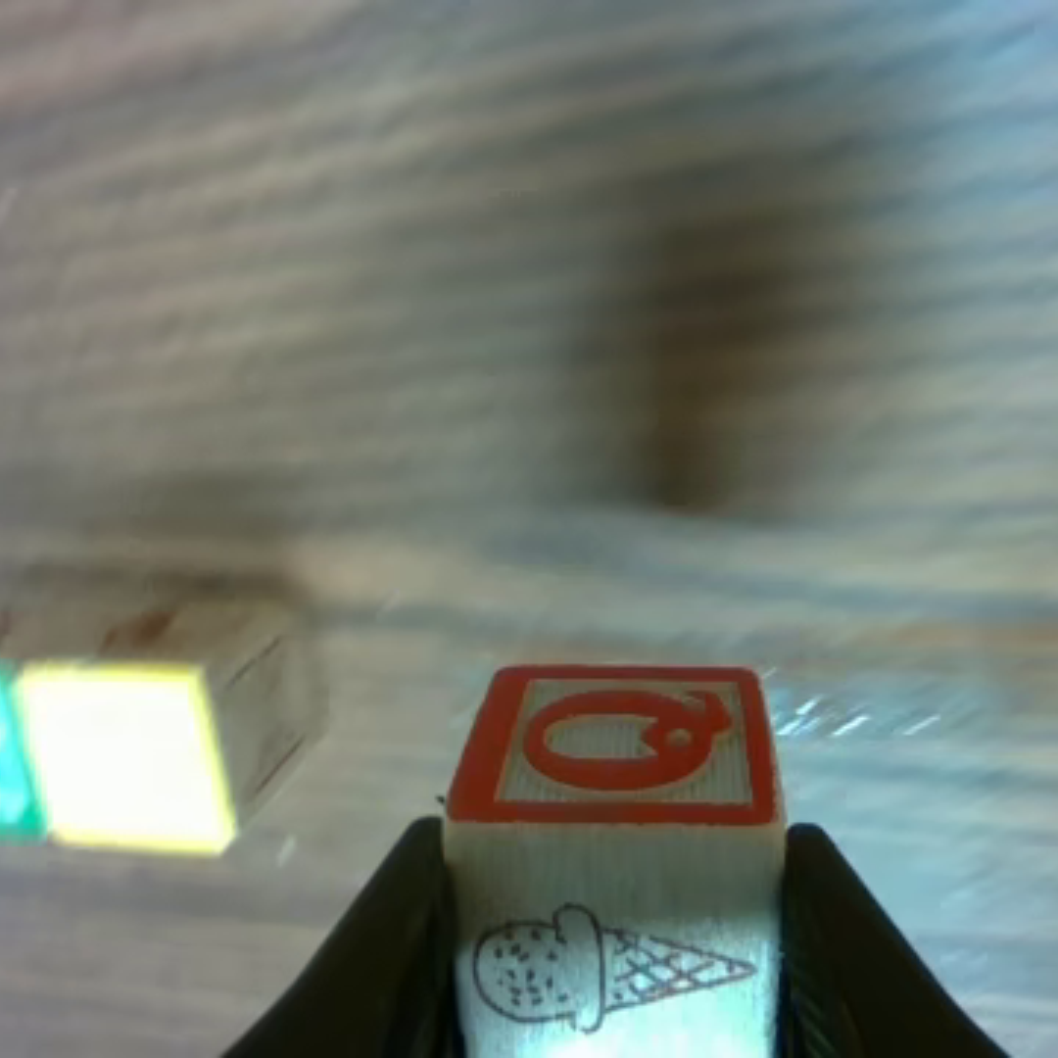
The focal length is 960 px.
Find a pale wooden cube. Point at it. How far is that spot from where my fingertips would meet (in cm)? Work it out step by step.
Where the fingertips would meet: at (647, 874), depth ≈ 9.5 cm
Pale wooden cube: at (615, 794), depth ≈ 8.2 cm
Ahead = object depth - fingertip depth = 8.2 - 9.5 = -1.3 cm
Right of the fingertips ≈ -0.3 cm
Down from the fingertips ≈ -1.2 cm
Distance = √(ahead² + right² + down²) = √((-1.3)² + (-0.3)² + (-1.2)²) = 1.8 cm
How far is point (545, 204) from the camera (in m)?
0.135
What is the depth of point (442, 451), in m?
0.149
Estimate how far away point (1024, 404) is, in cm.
13.4
